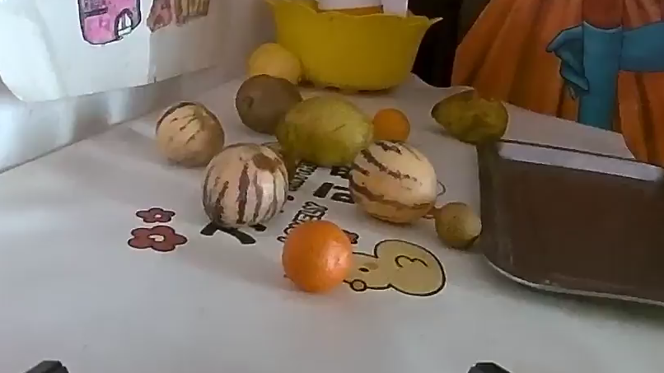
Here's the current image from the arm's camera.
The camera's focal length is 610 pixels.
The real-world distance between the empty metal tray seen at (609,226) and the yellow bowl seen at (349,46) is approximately 36.6 centimeters.
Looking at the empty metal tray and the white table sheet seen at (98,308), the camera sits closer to the white table sheet.
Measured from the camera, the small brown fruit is 34.2 centimeters away.
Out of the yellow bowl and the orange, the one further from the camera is the yellow bowl.
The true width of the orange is 3.4 centimeters.
